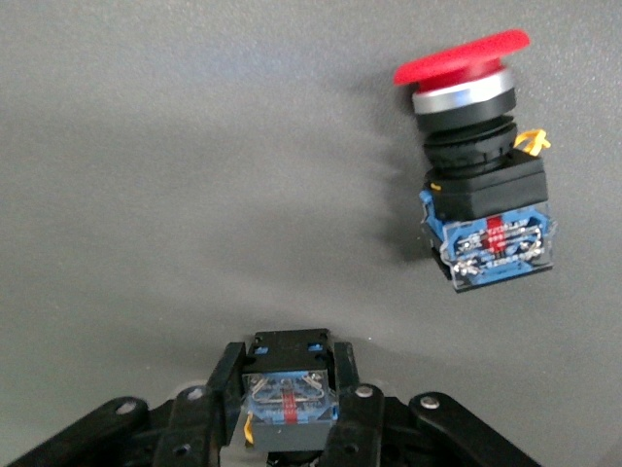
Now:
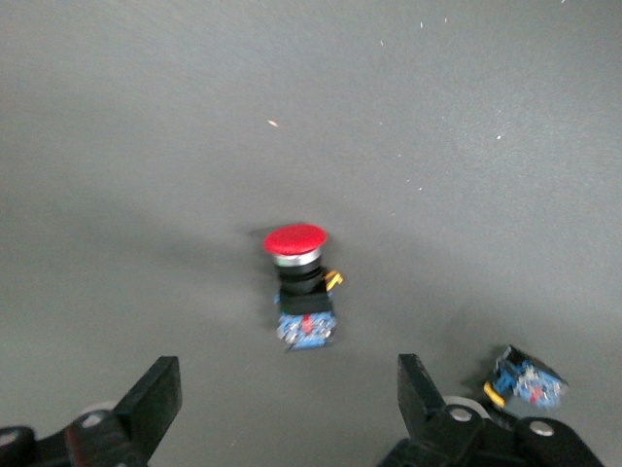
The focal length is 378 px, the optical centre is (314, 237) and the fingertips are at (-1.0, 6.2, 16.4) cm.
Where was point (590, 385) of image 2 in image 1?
out of view
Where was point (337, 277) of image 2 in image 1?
[541, 138]
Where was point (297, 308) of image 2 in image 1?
[474, 206]
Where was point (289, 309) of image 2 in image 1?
[456, 211]
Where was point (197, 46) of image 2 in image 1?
out of view
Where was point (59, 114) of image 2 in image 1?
out of view
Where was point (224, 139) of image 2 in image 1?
out of view
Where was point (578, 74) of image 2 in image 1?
out of view
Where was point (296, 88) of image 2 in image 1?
out of view
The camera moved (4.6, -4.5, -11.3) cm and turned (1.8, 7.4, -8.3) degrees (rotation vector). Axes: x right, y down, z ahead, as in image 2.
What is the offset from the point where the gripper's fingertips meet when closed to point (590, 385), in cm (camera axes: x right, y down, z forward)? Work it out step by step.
In image 1: out of view, so can't triangulate
Estimated depth ≈ 29.3 cm
Right of the camera ≈ 21.7 cm
Down from the camera ≈ 11.6 cm
From the fingertips = (right, down, depth) - fingertips = (21.7, 11.6, 29.3) - (-1.0, 6.2, 16.4) = (22.7, 5.4, 12.9) cm
Would the fingertips close on that exact spot? no
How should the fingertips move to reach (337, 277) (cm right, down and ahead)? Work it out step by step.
In image 1: (541, 138)
Lens distortion: small
Without the rotation = (541, 138) rotated by (-1.8, -7.4, 8.3) degrees = (488, 185)
Disparity in x = 488 - 337 = 151 px
Pixels from centre = 488 - 314 = 174 px
Depth = (focal length · move right - pixels from centre · move ahead) / disparity = (378 · 4.6 - 174 · (-11.3)) / 151 = (1738.8 - (-1966.2)) / 151 = 3705 / 151 = 24.5 cm
Right of the camera = (x - centre x) · depth / focal length = (337 - 314) · 24.5 / 378 = 1.5 cm
Down from the camera = (y - centre y) · depth / focal length = (277 - 237) · 24.5 / 378 = 2.6 cm
From the fingertips = (right, down, depth) - fingertips = (1.5, 2.6, 24.5) - (-1.0, 6.2, 16.4) = (2.5, -3.6, 8.1) cm
Would the fingertips close on that exact spot? no
